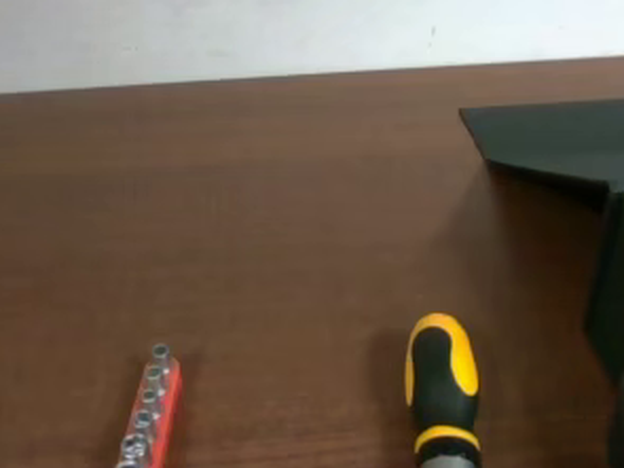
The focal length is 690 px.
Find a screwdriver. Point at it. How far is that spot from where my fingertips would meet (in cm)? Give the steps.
Where the fingertips would meet: at (282, 412), depth: about 9.5 cm
Screwdriver: at (441, 358), depth: about 28.8 cm
Ahead = object depth - fingertip depth = 28.8 - 9.5 = 19.3 cm
Right of the fingertips: about 6.5 cm
Down from the fingertips: about 4.6 cm
Straight-line distance = sqrt(ahead^2 + right^2 + down^2) = sqrt(19.3^2 + 6.5^2 + 4.6^2) = 20.9 cm
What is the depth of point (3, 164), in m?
0.507
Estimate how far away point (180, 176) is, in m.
0.479
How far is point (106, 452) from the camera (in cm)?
28.9
